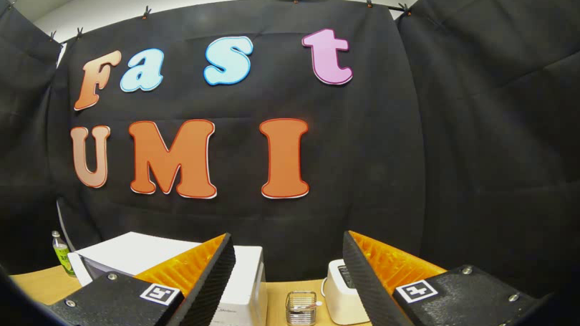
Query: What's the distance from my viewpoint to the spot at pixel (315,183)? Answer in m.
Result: Approximately 0.778 m
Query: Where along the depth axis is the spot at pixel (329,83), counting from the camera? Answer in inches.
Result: Approximately 31.3 in
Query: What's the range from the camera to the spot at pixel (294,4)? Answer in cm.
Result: Approximately 80.1 cm
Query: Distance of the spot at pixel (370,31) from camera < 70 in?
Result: Yes
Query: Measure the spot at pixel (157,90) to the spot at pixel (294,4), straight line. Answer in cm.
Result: Approximately 74.0 cm
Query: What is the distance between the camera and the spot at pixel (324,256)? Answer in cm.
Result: Approximately 77.7 cm
